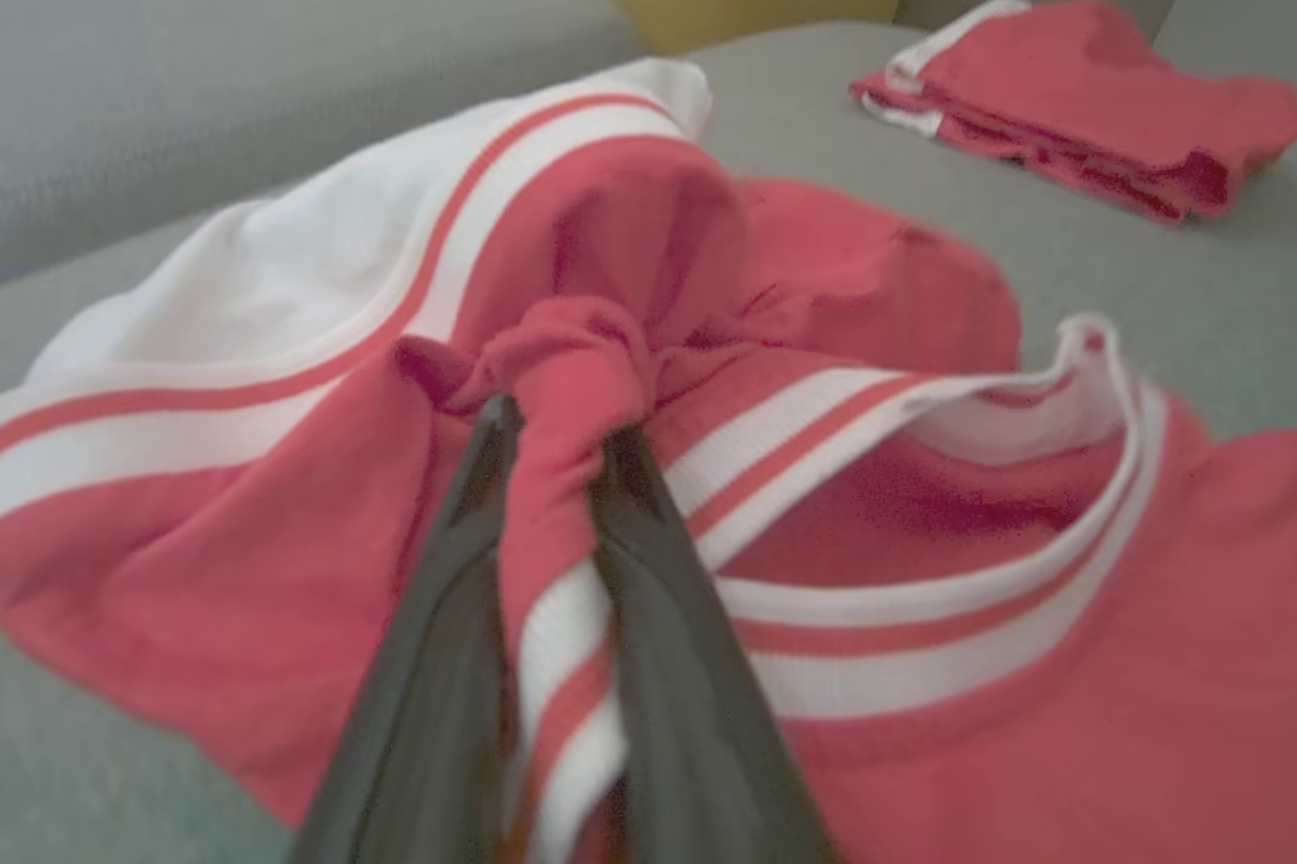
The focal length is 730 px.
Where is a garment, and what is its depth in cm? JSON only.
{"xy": [1041, 87], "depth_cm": 32.1}
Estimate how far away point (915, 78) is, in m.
0.340
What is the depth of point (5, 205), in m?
0.385
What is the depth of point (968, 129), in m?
0.331
